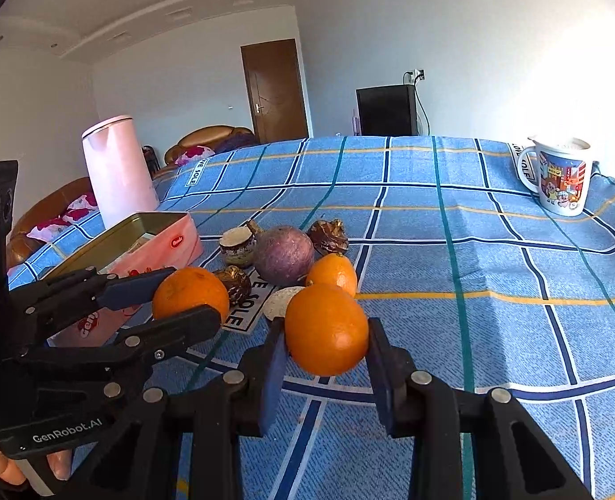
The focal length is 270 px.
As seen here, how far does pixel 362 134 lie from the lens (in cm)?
206.4

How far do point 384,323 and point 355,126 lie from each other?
8.023 feet

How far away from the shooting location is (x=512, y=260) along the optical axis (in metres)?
0.184

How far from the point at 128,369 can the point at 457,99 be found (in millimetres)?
1621

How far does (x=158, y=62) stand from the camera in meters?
3.007

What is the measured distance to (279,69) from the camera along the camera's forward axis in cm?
366.5

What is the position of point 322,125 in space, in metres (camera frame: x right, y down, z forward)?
(0.193, -1.806, 3.677)

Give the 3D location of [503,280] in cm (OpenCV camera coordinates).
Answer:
(14.7, 2.2, 16.6)

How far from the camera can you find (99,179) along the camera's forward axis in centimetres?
40.3

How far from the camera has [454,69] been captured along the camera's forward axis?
3.493 ft

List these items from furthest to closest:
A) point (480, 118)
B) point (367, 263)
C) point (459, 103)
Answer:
point (459, 103), point (480, 118), point (367, 263)

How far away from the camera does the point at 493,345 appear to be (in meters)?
0.122

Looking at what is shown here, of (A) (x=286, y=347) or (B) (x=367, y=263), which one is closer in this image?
(A) (x=286, y=347)

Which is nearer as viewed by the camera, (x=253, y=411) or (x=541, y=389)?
(x=253, y=411)

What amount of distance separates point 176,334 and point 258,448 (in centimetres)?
6.7

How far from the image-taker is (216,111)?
3.668 meters

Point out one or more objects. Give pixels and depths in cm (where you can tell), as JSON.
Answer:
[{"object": "printed mug", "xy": [561, 180]}, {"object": "pink kettle", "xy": [117, 171], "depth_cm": 41.2}]

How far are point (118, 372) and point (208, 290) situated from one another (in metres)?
0.067
